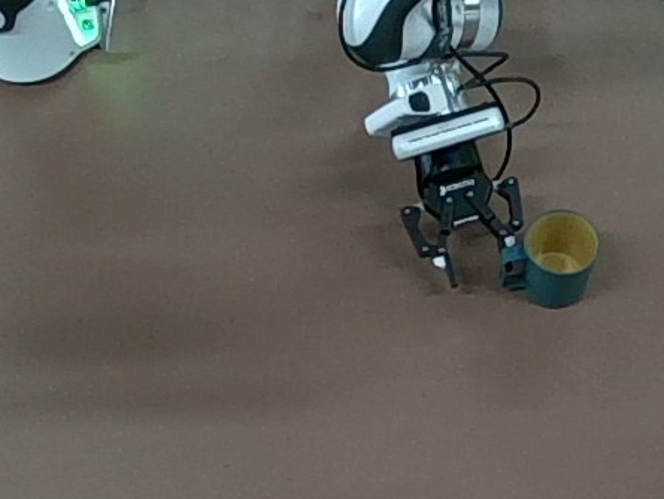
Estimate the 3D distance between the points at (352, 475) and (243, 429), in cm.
13.7
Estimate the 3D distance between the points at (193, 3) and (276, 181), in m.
0.306
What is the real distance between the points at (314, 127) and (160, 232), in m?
0.237
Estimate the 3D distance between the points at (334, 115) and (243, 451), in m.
0.456
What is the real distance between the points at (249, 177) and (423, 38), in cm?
33.1
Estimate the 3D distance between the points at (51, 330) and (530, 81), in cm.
67.7
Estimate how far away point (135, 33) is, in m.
1.324
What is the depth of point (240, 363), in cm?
114.9
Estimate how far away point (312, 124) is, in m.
1.261
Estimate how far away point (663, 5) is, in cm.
131.9
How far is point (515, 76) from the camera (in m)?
1.276
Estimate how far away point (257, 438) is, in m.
1.118
